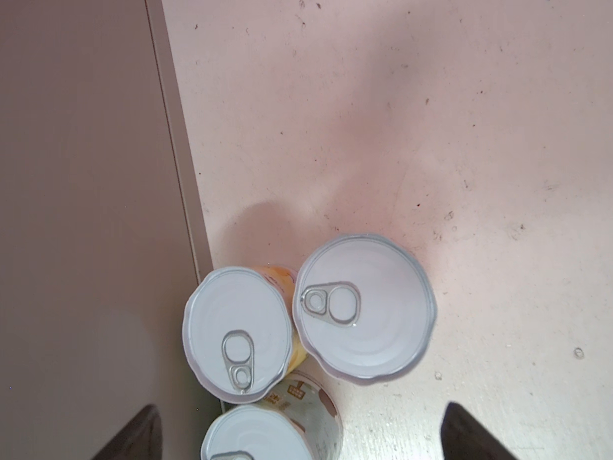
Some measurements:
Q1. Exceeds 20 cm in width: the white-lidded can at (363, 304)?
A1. No

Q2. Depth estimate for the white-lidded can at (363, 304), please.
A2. 17.7 cm

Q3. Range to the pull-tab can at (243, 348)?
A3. 19.9 cm

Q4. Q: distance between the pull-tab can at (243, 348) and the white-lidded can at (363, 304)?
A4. 7.5 cm

